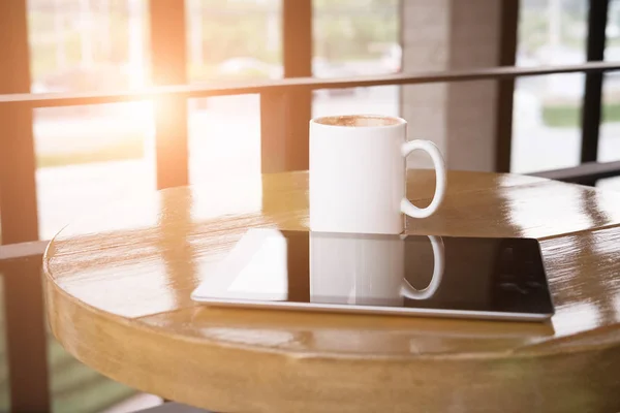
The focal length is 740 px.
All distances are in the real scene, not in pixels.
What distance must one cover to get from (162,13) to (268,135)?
1.27 feet

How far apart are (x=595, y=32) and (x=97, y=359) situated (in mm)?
2245

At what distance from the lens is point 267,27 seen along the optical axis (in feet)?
51.9

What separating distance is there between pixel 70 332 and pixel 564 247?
0.46m

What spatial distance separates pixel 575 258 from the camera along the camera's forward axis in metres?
0.68

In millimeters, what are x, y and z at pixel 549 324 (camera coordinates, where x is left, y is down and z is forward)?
(-168, 83, 519)

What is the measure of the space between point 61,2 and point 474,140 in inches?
434

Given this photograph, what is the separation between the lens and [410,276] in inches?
23.8

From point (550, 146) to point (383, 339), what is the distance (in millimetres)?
14770

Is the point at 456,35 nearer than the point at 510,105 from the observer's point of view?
No

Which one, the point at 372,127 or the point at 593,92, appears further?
the point at 593,92

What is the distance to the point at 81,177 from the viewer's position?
11.3m

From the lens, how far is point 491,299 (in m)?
0.54

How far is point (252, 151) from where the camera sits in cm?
1398

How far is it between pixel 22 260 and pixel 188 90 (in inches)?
18.3

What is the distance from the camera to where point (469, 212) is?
33.7 inches

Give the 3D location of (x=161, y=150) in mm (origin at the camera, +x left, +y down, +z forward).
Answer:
(336, -127, 1675)

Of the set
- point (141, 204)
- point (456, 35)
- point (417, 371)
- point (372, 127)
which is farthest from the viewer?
point (456, 35)

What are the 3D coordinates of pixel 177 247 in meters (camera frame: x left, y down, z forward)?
(0.13, 0.04, 0.73)

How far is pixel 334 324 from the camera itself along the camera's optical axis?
52 cm

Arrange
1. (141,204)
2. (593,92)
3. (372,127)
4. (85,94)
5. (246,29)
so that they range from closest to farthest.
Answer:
(372,127), (141,204), (85,94), (593,92), (246,29)

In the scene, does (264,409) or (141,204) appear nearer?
(264,409)

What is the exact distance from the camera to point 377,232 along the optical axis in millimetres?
702
